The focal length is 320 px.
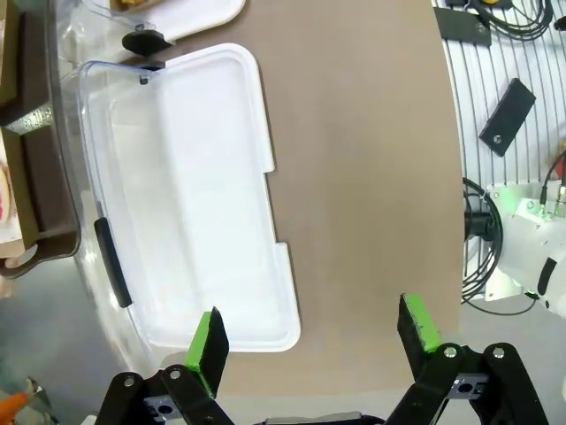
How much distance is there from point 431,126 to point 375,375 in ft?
1.368

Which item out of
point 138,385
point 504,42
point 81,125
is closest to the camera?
point 138,385

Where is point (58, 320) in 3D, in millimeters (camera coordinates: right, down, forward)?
(-1568, 734, 1787)

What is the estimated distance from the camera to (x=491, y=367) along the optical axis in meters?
0.082

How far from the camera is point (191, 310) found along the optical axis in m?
0.508

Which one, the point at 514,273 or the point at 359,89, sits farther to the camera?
the point at 514,273

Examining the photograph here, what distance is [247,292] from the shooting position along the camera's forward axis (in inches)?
18.94

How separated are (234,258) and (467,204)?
0.425m

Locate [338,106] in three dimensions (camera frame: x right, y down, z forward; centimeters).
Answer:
(7.4, -14.4, 39.9)

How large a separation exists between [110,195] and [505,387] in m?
0.555

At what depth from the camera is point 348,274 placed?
17.99 inches

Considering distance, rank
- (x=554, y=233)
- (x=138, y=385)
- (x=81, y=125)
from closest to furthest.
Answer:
(x=138, y=385) < (x=81, y=125) < (x=554, y=233)

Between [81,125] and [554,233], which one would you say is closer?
[81,125]

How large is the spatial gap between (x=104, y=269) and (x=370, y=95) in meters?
0.378

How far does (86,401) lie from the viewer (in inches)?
79.86

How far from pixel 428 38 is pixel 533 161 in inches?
13.82

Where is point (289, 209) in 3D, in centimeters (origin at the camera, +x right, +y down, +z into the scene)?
(1.1, -1.0, 44.6)

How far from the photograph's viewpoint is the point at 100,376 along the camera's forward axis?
6.103ft

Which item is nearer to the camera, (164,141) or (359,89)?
(359,89)

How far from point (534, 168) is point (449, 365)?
2.017ft

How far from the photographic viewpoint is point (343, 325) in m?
0.480

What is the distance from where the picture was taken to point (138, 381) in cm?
9.6

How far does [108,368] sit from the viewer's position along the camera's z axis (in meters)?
1.809
